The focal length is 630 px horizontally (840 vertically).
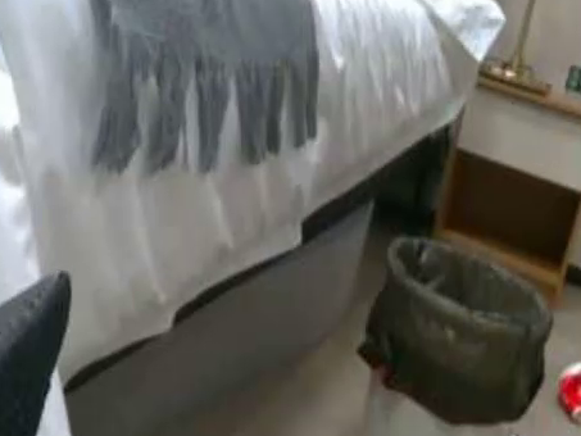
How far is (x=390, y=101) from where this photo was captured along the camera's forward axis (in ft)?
4.009

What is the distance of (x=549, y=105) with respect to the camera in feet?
5.699

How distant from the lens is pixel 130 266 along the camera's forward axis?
0.562 m

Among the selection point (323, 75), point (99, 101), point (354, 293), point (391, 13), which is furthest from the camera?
point (354, 293)

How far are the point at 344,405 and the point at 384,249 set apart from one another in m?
0.763

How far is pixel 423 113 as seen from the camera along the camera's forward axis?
149.4 cm

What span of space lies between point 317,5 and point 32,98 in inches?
20.52

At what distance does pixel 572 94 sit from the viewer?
6.210 feet

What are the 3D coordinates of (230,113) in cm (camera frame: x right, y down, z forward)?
(-6.5, -8.3, 67.5)

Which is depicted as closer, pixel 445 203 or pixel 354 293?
pixel 354 293

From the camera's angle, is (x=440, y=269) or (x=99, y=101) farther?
(x=440, y=269)

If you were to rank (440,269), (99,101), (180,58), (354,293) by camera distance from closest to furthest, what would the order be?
(99,101) → (180,58) → (440,269) → (354,293)

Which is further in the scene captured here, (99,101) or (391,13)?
(391,13)

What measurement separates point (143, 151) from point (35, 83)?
0.409 ft

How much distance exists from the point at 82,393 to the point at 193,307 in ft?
0.600

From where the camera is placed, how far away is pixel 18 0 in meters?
0.427

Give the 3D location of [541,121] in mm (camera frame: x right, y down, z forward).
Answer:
(676, -193, 1751)

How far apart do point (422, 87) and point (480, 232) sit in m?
0.709

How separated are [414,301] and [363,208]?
0.603 meters

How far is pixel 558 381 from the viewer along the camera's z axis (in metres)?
1.351

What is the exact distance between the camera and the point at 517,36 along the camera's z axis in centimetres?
201.4

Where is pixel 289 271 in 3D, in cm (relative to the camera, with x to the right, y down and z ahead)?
(-0.4, 7.1, 111.1)

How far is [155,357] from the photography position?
82.3 centimetres
